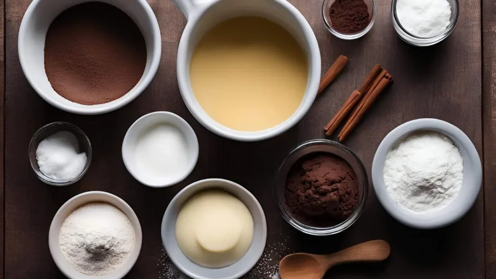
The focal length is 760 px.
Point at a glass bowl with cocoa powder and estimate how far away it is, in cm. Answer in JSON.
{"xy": [321, 187], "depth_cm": 74.9}
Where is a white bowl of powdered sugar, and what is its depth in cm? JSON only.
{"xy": [426, 173], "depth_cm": 75.6}
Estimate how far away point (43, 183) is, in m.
0.797
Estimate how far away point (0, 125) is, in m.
0.795
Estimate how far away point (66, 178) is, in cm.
77.7
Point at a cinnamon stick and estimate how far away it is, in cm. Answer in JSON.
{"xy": [364, 99], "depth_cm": 79.1}
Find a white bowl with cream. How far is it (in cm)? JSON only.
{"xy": [153, 166], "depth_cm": 77.9}
